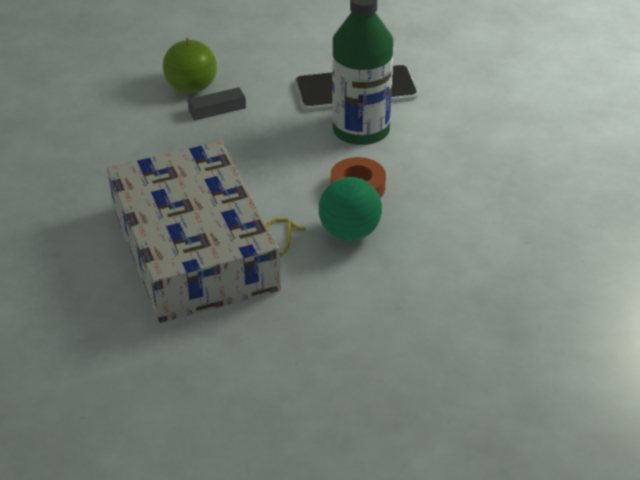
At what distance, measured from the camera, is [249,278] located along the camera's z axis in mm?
1205

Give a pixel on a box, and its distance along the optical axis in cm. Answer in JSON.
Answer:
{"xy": [193, 231], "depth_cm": 121.4}

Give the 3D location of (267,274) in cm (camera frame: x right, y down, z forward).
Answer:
(-5.2, 3.4, 121.1)

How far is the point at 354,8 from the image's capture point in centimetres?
131.7

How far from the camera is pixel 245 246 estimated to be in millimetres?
1197

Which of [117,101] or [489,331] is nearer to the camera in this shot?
[489,331]

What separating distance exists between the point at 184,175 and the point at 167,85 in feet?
0.85

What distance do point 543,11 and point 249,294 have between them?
655mm

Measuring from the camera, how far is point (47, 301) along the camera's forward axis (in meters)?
1.22

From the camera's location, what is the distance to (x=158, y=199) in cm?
125.1

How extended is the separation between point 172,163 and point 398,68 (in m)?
0.36

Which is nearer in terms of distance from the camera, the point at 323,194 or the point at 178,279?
the point at 178,279

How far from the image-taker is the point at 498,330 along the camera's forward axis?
1.19 metres

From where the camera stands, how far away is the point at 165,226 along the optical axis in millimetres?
1220

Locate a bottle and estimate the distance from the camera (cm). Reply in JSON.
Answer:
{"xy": [362, 76], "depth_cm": 134.8}

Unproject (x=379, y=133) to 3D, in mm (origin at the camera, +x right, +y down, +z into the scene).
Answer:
(69, -123, 1408)

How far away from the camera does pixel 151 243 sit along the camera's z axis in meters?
1.20

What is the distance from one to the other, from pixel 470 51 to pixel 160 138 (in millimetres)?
418

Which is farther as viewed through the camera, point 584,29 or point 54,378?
point 584,29
